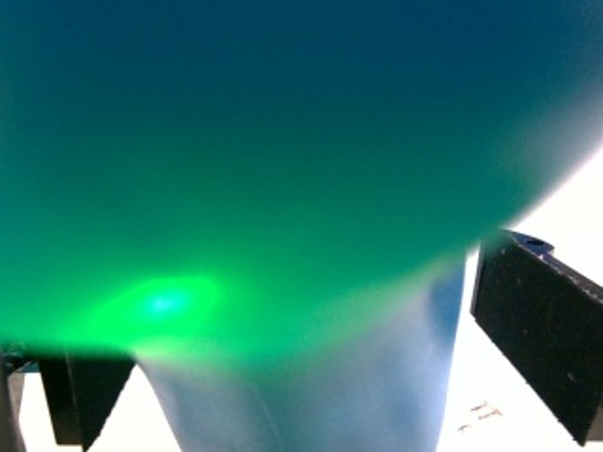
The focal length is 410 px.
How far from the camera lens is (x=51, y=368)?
0.06 metres

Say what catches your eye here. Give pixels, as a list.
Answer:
- bottle (249, 189)

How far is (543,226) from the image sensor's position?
0.19 m

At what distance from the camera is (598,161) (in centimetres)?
21.8

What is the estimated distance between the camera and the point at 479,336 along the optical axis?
15.9 centimetres

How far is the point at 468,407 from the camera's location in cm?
14.2

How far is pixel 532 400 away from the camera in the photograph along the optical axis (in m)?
0.14

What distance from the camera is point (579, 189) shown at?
0.20 metres
